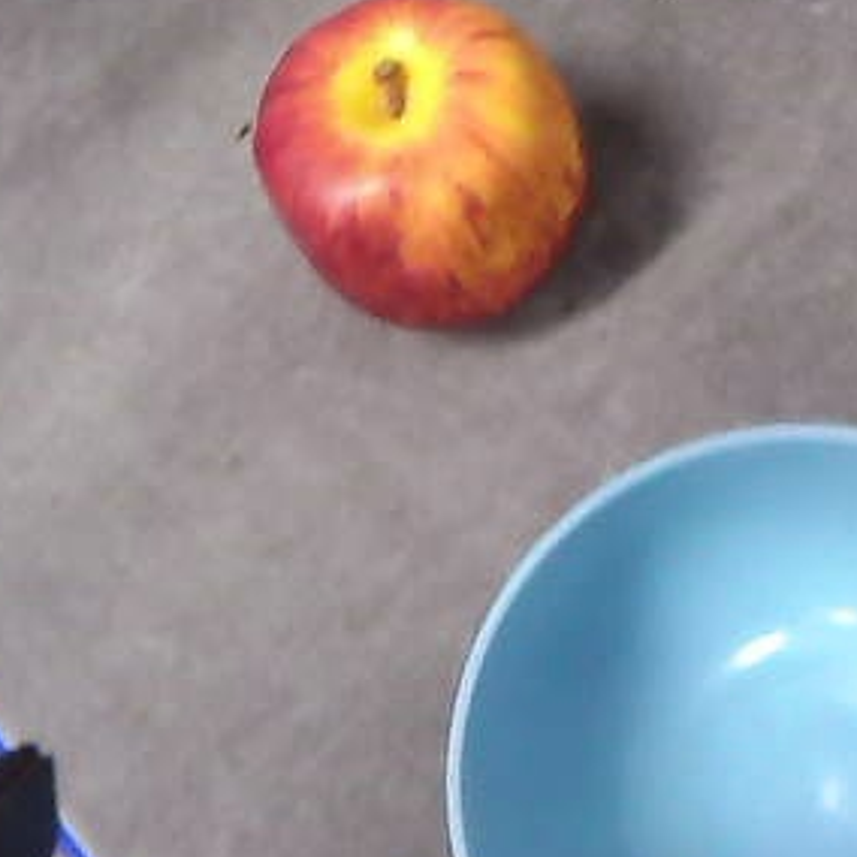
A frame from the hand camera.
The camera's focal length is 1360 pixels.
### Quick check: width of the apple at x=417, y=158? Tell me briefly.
Looks like 6.9 centimeters.

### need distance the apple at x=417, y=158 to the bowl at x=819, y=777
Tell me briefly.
Just about 15.5 centimeters.

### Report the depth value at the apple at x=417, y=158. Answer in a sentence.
The depth is 29.6 centimeters.

